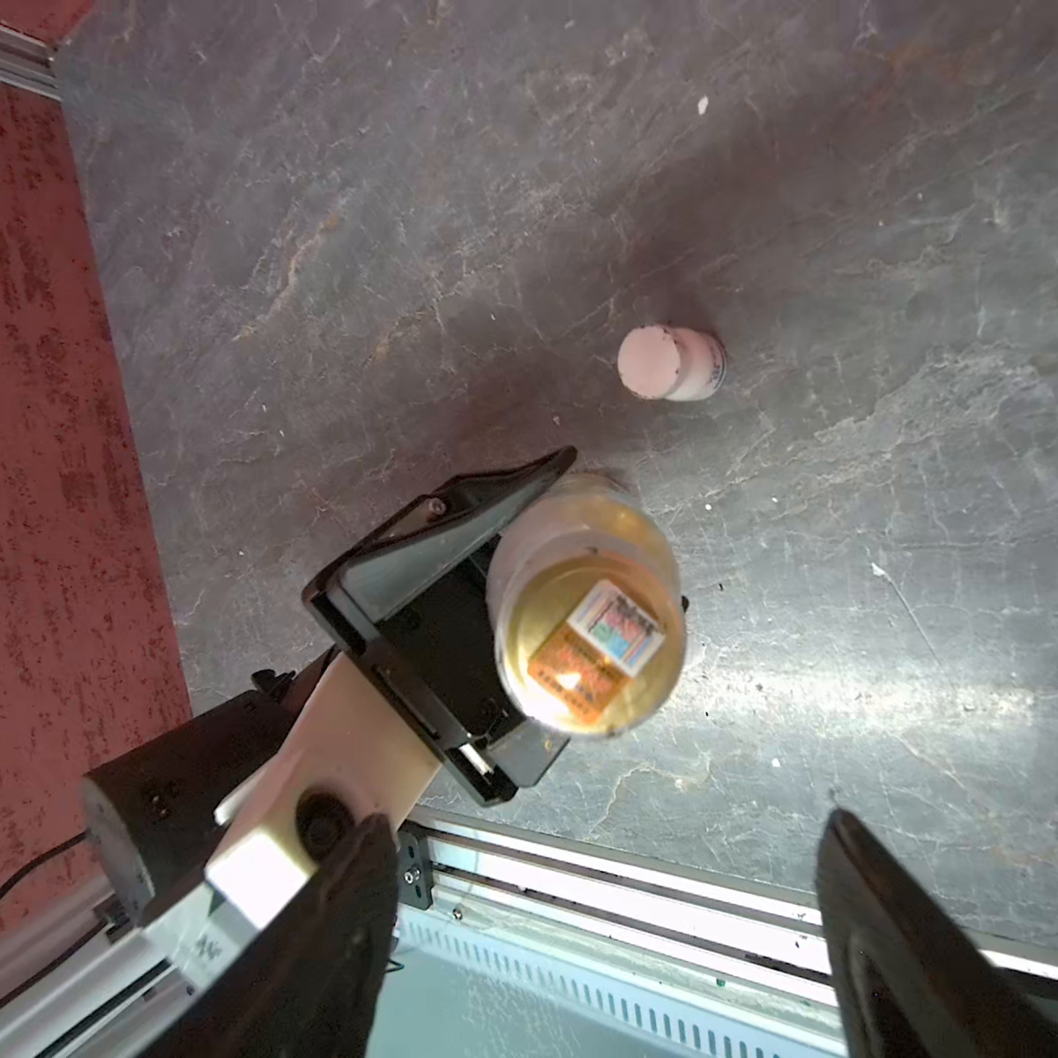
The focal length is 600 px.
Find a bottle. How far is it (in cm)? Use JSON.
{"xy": [583, 578], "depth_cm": 11.9}
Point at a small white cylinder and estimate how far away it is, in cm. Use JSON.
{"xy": [671, 361], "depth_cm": 27.0}
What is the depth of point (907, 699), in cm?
31.4
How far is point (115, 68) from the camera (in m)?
0.556
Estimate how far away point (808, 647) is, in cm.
33.5
